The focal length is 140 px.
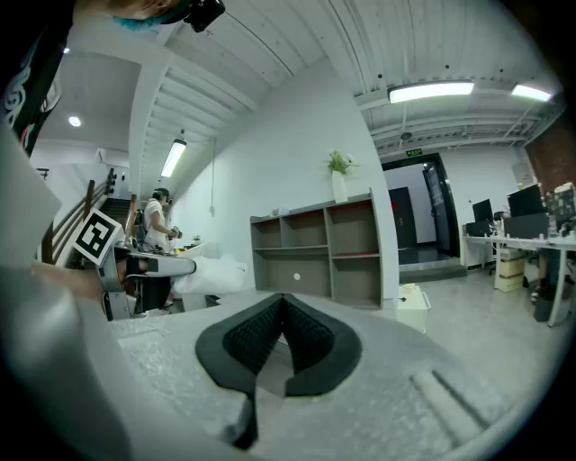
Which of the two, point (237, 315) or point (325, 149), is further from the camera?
point (325, 149)

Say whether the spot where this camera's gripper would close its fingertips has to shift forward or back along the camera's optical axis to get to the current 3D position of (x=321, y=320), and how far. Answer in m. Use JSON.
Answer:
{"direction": "back", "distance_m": 0.038}

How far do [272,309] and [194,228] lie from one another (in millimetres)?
2812

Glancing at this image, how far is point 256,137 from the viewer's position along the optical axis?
1.303m

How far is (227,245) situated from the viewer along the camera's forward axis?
1585 millimetres

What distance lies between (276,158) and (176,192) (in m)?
3.465

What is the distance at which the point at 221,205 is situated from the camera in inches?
66.12

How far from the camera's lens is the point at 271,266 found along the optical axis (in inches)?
44.59

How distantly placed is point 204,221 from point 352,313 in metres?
2.384

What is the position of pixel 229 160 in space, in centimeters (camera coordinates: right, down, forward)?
(-78.6, -91.7, 162.0)

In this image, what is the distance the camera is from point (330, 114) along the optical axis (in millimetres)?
821

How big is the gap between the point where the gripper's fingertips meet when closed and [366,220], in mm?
767

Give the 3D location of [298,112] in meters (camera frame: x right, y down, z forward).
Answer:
(0.092, -1.045, 0.990)

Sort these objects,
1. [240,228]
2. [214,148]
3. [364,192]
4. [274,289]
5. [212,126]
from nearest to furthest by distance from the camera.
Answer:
[364,192] < [274,289] < [240,228] < [212,126] < [214,148]

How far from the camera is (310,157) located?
92.8 centimetres

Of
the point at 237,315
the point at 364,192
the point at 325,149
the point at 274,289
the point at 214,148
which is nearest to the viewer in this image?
the point at 237,315

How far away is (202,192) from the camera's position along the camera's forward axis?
210.4 cm

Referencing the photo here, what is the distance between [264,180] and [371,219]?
0.946 meters

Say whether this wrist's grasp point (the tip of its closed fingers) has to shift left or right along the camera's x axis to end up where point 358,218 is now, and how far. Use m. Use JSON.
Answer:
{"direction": "right", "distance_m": 0.419}

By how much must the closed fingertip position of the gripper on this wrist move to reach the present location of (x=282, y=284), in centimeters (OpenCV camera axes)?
(-4.1, 39.4, 95.9)

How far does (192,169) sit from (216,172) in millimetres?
1346

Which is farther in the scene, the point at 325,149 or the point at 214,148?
the point at 214,148

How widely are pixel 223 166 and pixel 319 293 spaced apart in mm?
1923

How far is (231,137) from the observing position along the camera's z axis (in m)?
1.633

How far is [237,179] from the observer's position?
1485 mm

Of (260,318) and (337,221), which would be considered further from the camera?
(337,221)

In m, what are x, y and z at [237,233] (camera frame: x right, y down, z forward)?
(-0.567, 0.047, 1.461)
